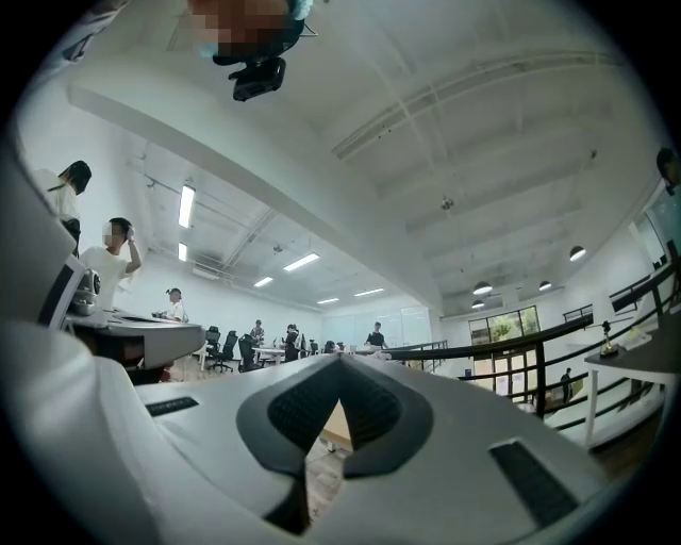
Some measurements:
Q: From where the camera sits, does the spot at (276, 260) lie nearer than the spot at (327, 145)?
a. Yes b. No
A: b. No
Q: Compared with the spot at (410, 256), is the spot at (404, 329) farther from the camera?
a. No b. Yes
A: b. Yes
Q: the depth at the spot at (281, 285)?
a. 12.5 metres b. 21.9 metres c. 38.4 metres d. 7.1 metres
A: d. 7.1 metres
Q: What's the camera depth reading for the spot at (213, 250)?
a. 4.4 metres b. 13.9 metres c. 7.8 metres
A: a. 4.4 metres
Q: Estimate the camera's range to the spot at (223, 203).
a. 2.6 metres b. 1.4 metres
A: a. 2.6 metres
Q: In the actual world, the spot at (223, 203) is how far from the spot at (410, 256)?
a. 11.7 metres b. 4.1 metres c. 19.8 metres d. 6.9 metres
A: b. 4.1 metres
